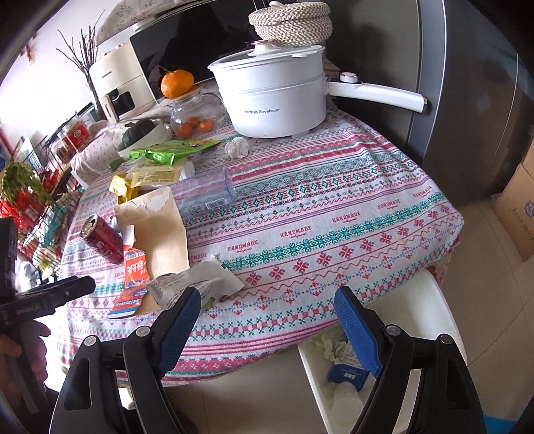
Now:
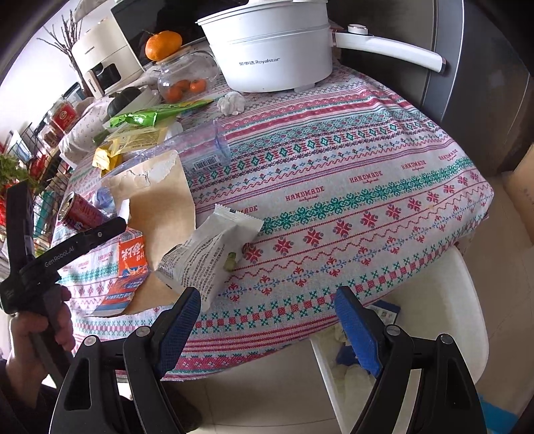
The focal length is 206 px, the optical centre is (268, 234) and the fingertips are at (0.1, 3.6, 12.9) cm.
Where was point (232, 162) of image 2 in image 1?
[237, 202]
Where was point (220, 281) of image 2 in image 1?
[227, 298]
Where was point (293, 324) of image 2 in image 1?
[283, 332]
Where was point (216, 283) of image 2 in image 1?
[222, 300]
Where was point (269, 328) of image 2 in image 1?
[265, 335]
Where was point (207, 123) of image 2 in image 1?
[216, 165]
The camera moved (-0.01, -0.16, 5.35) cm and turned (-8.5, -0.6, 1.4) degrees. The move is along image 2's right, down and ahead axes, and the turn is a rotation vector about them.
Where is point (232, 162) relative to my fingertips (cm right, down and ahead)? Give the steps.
Same point in image 1: (237, 202)
Lens distortion: small
Corrected for the turn = (237, 202) rotated by (8.5, 0.6, -1.4) degrees = (237, 171)
Parallax in y = 171 - 162 = 9 px, too small to triangulate
Depth ≈ 24.4 cm
Right of the camera ≈ -4.5 cm
Down from the camera ≈ -9.1 cm
Offset = (right, down, depth) - fingertips = (-4.5, -9.1, 24.4) - (0.1, 3.6, 12.9) = (-4.6, -12.7, 11.5) cm
Is that point where the fingertips would close? no
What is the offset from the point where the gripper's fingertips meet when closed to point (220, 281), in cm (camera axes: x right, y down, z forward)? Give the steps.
Same point in image 1: (227, 298)
Lens distortion: too large to triangulate
Depth ≈ 17.2 cm
Right of the camera ≈ -4.1 cm
Down from the camera ≈ 4.1 cm
Offset = (right, down, depth) - fingertips = (-4.1, 4.1, 17.2) - (0.1, 3.6, 12.9) = (-4.2, 0.5, 4.3) cm
Is that point where the fingertips would close? no
